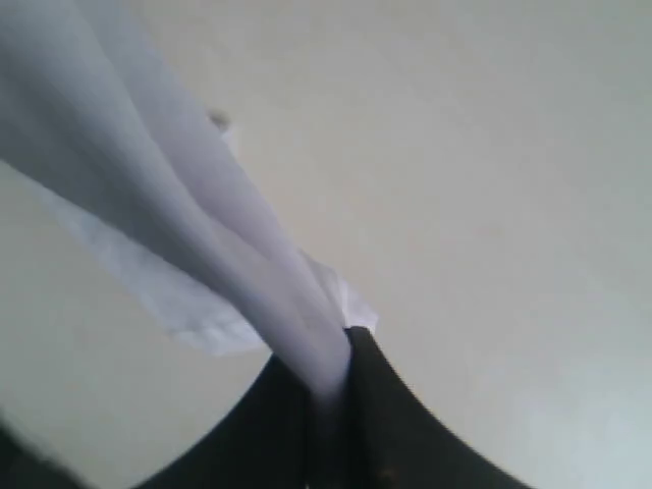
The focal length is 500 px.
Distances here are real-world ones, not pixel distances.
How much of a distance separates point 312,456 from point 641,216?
0.920 feet

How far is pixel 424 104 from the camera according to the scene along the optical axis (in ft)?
0.873

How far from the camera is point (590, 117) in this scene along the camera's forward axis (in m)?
0.275

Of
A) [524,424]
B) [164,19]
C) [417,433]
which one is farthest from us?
[524,424]

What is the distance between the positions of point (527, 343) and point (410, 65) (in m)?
0.165

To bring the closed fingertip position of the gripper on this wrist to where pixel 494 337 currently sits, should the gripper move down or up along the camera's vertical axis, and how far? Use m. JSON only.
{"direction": "down", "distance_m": 0.030}

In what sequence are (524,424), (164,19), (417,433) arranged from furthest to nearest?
(524,424)
(164,19)
(417,433)

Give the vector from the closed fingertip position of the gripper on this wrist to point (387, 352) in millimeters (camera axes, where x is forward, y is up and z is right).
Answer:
(152, -38, 35)

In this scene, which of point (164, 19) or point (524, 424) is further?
point (524, 424)

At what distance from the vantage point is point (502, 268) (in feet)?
0.904

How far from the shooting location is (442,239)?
272 millimetres

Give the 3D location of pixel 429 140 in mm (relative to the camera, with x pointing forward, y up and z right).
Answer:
(268, 45, 56)

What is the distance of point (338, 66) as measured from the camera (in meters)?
0.260

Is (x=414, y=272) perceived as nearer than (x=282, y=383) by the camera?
No

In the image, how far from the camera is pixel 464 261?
0.897 feet

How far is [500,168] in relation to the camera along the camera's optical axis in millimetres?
272

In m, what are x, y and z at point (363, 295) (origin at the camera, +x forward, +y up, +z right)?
(0.269, -0.038, 0.021)

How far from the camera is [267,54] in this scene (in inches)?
10.10

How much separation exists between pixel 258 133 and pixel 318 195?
4.4 centimetres

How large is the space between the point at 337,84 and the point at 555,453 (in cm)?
23.9

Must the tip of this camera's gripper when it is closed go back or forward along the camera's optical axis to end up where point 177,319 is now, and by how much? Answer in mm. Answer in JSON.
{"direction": "forward", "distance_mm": 137}

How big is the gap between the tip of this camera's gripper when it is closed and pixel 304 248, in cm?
14.7

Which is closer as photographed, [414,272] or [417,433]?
[417,433]

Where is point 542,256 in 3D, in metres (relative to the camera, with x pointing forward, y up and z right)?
(0.277, -0.017, 0.120)

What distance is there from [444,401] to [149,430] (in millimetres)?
158

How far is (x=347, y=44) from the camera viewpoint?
0.260m

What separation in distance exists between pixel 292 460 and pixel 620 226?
0.900 feet
